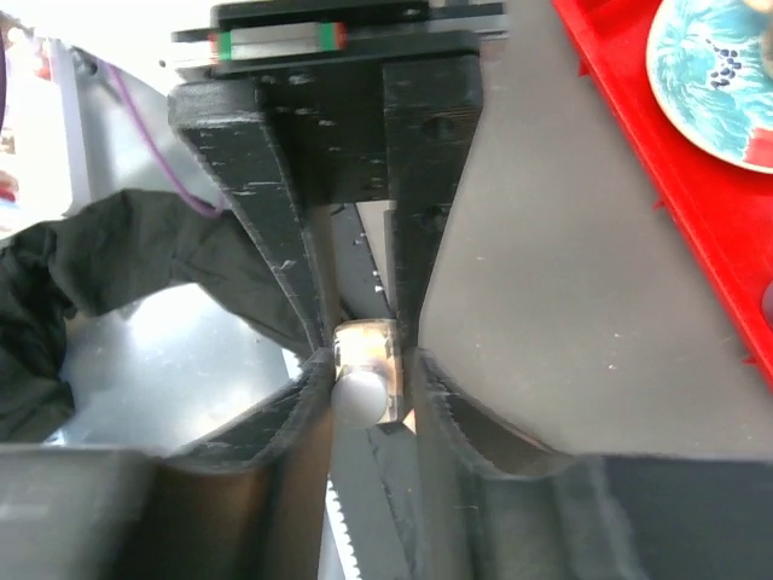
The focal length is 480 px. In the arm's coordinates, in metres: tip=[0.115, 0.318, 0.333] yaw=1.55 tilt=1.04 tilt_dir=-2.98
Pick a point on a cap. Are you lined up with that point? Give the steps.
Cap: at (360, 396)
Spot straight below the gripper: (375, 358)
Offset right in the picture ~ 0.004 m
Offset up in the picture ~ -0.011 m
Picture right, in the arm's axes = (cos(yaw), sin(yaw)) = (cos(1.55), sin(1.55)) = (0.021, 1.000)
Picture up, in the arm's axes = (-sin(yaw), cos(yaw)) = (-1.000, 0.021)
Move = offset right * picture right + offset up * picture up = 0.004 * (0.021, 1.000) + (-0.011) * (-1.000, 0.021) = (0.011, 0.004) m
Target = tip + move = (0.115, 0.318) + (0.011, 0.004) = (0.126, 0.322) m
Length of the move = sqrt(0.011**2 + 0.004**2) = 0.012 m
Lined up (within 0.02 m)? 0.012 < 0.02, so yes
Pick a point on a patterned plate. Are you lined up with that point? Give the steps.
Patterned plate: at (713, 73)
Spot straight below the gripper: (375, 358)
Offset right in the picture ~ 0.209 m
Offset up in the picture ~ 0.244 m
Picture right, in the arm's axes = (cos(yaw), sin(yaw)) = (cos(1.55), sin(1.55)) = (0.021, 1.000)
Picture up, in the arm's axes = (-sin(yaw), cos(yaw)) = (-1.000, 0.021)
Move = offset right * picture right + offset up * picture up = 0.209 * (0.021, 1.000) + 0.244 * (-1.000, 0.021) = (-0.240, 0.214) m
Target = tip + move = (0.115, 0.318) + (-0.240, 0.214) = (-0.125, 0.532) m
Length of the move = sqrt((-0.240)**2 + 0.214**2) = 0.322 m
Lined up (within 0.02 m)? 0.322 >= 0.02, so no
